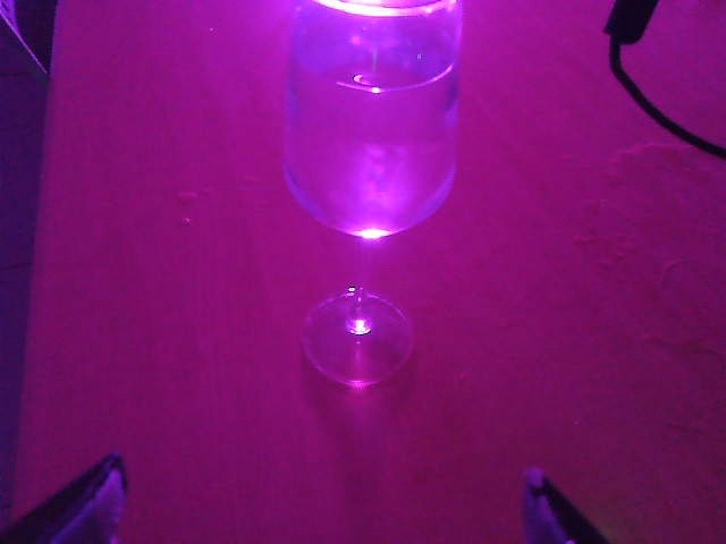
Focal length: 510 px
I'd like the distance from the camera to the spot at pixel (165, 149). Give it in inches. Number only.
18.0

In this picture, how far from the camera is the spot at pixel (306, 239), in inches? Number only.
15.6

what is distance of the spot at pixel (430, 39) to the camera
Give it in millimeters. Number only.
174

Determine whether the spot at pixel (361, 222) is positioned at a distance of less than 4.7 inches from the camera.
no

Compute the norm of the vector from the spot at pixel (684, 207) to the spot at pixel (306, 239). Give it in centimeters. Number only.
31.6

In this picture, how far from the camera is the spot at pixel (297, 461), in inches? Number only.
11.4

